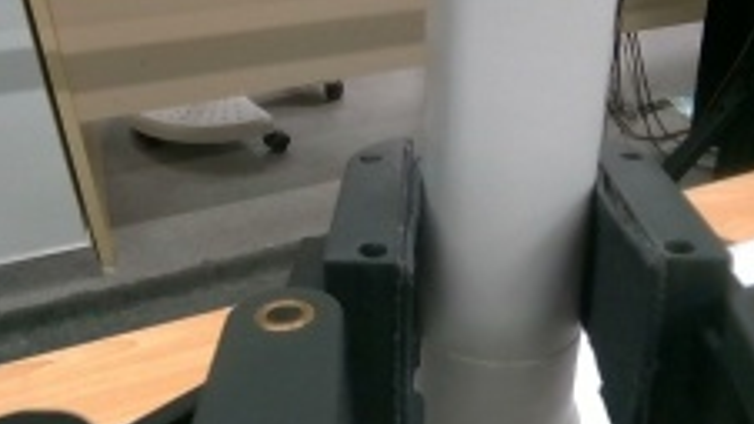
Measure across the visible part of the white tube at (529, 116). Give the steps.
Real size ≈ 2.1 cm
Endpoints: (425, 112), (602, 120)
Apparent size = √((602 - 425)² + (120 - 112)²) = 177 px
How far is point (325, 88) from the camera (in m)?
2.185
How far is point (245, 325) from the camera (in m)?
0.067
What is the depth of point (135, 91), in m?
1.353
